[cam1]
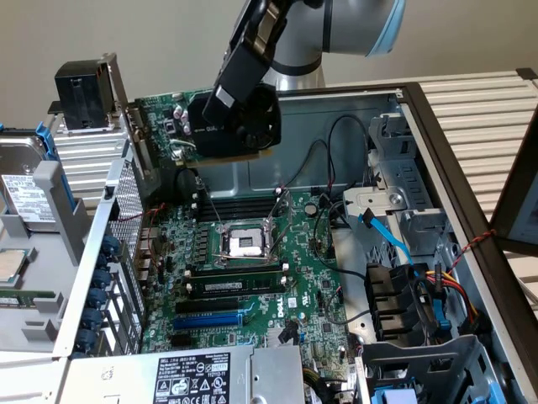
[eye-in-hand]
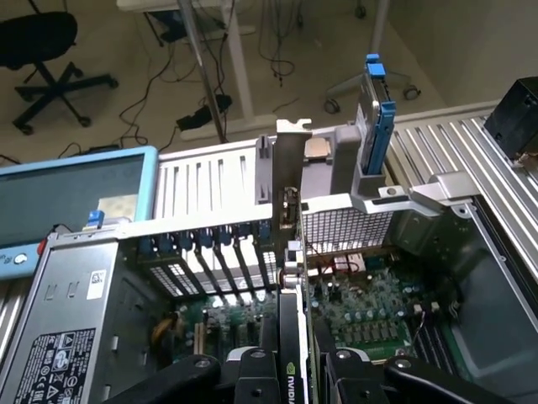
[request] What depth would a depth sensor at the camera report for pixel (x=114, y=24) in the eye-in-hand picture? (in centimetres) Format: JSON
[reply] {"result_cm": 288.1}
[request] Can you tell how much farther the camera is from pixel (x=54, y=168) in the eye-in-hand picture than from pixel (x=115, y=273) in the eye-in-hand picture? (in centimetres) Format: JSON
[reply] {"result_cm": 27.8}
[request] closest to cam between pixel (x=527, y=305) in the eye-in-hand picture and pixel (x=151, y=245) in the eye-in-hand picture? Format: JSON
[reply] {"result": "pixel (x=527, y=305) in the eye-in-hand picture"}
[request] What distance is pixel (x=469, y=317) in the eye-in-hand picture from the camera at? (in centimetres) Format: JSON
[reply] {"result_cm": 33.6}
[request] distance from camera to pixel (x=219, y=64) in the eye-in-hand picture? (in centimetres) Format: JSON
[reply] {"result_cm": 233.4}
